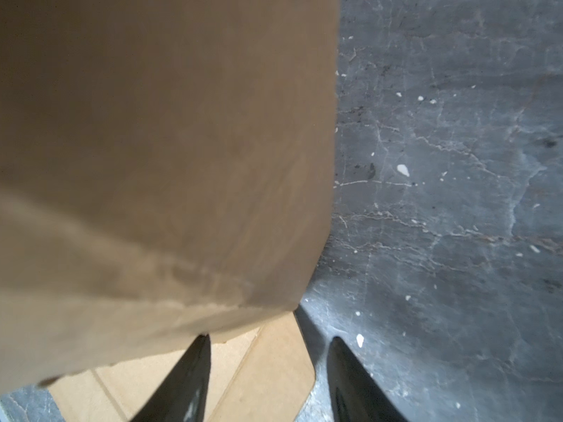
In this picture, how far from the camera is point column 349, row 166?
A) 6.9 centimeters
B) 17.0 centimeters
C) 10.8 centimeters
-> B
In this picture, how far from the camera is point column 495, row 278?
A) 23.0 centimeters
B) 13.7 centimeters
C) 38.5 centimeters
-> B
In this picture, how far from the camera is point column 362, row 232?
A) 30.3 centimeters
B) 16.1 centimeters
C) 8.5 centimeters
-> B
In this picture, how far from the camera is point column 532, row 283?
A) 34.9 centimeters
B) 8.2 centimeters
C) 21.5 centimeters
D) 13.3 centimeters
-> D
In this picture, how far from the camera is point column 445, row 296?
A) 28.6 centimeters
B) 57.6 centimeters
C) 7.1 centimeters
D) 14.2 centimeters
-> D
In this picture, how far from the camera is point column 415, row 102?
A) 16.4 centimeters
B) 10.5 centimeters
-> A
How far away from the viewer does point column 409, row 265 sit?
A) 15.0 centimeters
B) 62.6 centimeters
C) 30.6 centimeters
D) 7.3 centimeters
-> A
